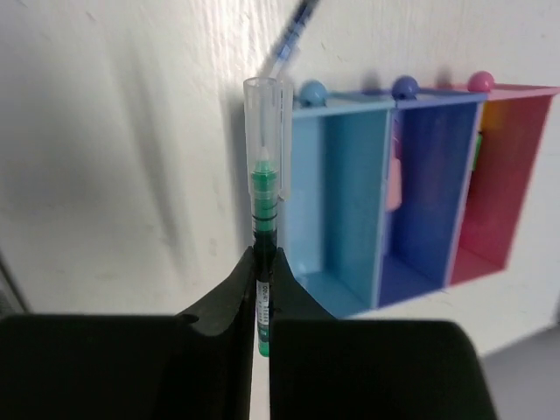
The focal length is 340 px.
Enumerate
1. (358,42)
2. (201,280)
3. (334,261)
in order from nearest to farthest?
(358,42)
(201,280)
(334,261)

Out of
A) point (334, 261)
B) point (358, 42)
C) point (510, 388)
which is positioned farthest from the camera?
point (510, 388)

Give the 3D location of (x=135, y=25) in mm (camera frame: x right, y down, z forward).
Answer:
(-90, -117, 209)

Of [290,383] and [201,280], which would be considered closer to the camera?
[290,383]

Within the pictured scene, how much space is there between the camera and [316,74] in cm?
26.1

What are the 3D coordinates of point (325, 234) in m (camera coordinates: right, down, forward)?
(0.042, 0.018, 0.318)

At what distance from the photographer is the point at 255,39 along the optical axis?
0.236 m

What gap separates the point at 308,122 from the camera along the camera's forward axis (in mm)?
271

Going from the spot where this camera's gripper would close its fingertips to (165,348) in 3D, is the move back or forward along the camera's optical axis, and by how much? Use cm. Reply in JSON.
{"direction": "back", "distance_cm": 11.7}

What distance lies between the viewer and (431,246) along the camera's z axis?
0.994ft

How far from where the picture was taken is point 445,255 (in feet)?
0.951

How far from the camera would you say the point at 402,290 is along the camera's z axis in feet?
0.990

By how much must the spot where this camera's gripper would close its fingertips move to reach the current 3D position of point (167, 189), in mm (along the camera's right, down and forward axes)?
(-78, -36, 107)

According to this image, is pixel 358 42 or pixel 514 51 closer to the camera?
pixel 358 42

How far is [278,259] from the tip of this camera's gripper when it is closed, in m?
0.024

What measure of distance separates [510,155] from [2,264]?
1.341ft

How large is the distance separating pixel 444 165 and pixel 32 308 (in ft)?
1.112

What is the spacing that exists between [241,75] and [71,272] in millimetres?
194

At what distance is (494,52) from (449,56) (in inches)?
2.06

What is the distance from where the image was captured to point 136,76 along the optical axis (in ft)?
0.724

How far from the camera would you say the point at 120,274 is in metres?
0.271

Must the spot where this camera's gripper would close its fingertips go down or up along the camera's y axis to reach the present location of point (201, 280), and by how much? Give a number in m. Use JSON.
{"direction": "down", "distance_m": 0.040}

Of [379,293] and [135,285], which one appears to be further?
[379,293]

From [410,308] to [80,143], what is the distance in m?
0.385

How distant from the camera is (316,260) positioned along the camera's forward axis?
0.329 meters

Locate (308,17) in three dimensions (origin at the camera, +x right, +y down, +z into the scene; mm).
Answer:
(20, -140, 242)

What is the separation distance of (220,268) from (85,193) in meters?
0.121
